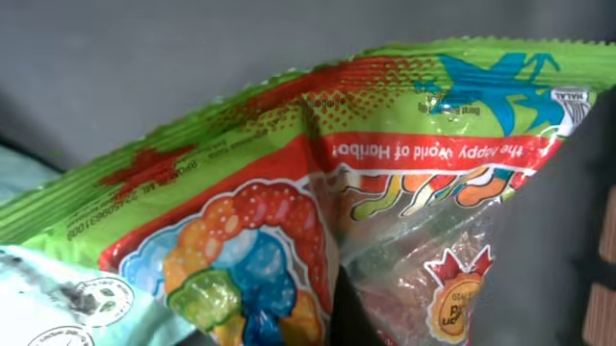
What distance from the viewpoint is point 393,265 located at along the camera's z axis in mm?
118

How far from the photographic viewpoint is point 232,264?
0.07 metres

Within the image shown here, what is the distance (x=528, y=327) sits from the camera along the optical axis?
183mm

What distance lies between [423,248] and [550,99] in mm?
66

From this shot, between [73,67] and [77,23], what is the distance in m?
0.02

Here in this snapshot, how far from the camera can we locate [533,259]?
0.17 meters

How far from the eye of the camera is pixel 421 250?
0.12 meters

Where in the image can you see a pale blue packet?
[58, 308]

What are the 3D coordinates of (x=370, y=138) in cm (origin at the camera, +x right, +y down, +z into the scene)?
(2.0, -1.1, 10.2)

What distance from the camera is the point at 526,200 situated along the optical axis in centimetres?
16.1

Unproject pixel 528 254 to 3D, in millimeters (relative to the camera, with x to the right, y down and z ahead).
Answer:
(121, 44, 170)

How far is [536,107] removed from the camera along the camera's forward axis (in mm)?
101

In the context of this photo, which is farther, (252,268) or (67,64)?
(67,64)

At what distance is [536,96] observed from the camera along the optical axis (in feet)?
0.33

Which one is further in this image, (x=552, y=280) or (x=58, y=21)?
(x=552, y=280)

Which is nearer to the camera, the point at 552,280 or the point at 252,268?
the point at 252,268

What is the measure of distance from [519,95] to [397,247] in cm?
6.6

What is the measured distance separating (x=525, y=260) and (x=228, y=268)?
0.564 feet
